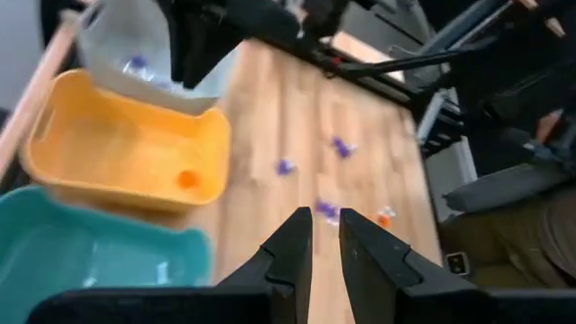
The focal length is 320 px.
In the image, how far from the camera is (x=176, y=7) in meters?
0.296

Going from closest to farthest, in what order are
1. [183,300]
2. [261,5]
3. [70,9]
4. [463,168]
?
[183,300]
[261,5]
[70,9]
[463,168]

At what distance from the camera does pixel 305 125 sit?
0.638 meters

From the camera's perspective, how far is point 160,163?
454 millimetres

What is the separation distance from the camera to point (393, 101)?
0.845 m

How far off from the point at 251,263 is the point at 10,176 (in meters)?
0.417

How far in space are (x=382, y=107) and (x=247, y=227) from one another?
507mm

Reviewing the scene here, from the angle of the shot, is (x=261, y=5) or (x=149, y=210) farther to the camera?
(x=149, y=210)

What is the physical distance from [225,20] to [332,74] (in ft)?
1.696

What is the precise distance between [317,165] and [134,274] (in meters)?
0.353

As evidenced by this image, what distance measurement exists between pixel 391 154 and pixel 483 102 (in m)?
0.413

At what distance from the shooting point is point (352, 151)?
0.675 meters

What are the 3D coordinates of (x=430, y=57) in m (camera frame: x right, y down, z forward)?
(0.325, -0.238, 0.710)

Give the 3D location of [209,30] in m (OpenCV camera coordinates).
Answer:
(-0.071, -0.119, 0.291)

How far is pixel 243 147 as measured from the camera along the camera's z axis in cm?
54.2

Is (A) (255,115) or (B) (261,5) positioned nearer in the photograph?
(B) (261,5)

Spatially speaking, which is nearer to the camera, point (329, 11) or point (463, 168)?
point (329, 11)

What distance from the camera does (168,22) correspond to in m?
0.307

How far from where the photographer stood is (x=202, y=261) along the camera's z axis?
358 mm

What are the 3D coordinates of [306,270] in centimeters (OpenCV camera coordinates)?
(0.4, 2.5, 7.2)

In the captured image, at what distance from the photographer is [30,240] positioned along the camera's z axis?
345mm

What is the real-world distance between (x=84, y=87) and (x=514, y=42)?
78.6cm

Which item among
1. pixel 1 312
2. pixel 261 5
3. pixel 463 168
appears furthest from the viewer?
pixel 463 168
